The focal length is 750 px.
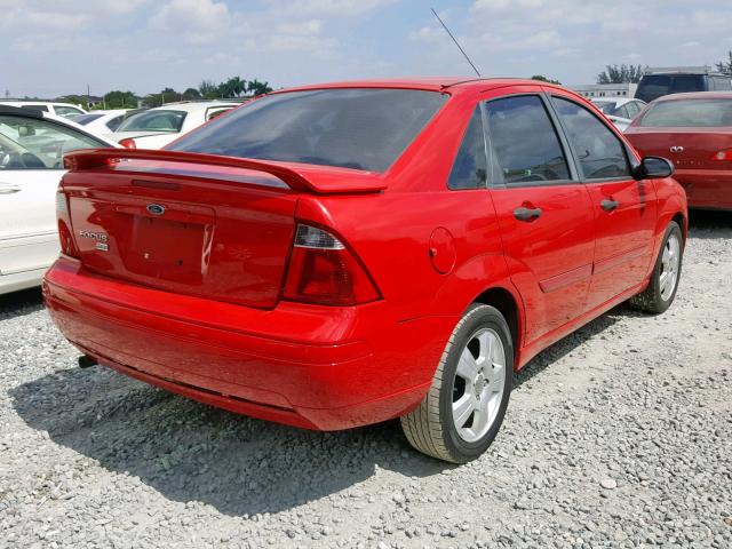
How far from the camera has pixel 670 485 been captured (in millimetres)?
2947

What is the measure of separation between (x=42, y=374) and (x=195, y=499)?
1697 millimetres

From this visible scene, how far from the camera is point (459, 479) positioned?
3000mm

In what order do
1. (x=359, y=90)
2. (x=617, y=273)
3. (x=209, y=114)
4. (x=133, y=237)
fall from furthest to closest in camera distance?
(x=209, y=114) > (x=617, y=273) > (x=359, y=90) > (x=133, y=237)

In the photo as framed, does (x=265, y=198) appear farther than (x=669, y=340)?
No

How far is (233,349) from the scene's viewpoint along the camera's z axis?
8.26 feet

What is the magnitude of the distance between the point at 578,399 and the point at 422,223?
162 centimetres

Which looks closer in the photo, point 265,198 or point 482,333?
point 265,198

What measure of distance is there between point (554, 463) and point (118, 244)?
6.51 feet

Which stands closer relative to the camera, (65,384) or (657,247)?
(65,384)

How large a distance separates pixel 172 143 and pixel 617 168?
2.51 meters

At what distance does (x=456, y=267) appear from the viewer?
9.22ft

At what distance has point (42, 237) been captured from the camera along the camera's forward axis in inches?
207

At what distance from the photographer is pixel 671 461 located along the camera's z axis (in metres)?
3.14

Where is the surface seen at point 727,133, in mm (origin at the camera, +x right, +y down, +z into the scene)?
(3837, -1497, 7953)

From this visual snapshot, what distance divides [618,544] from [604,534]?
7cm

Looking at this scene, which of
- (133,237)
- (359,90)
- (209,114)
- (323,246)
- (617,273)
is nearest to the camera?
(323,246)

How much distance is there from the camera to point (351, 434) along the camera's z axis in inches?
132

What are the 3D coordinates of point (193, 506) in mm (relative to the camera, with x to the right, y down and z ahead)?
(-641, 863, 2795)

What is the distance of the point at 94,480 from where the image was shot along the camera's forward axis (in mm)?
2961

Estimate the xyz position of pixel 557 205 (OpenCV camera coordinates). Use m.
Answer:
(0.90, -0.33, 3.53)

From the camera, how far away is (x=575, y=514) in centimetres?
276

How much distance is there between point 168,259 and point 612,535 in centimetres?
187
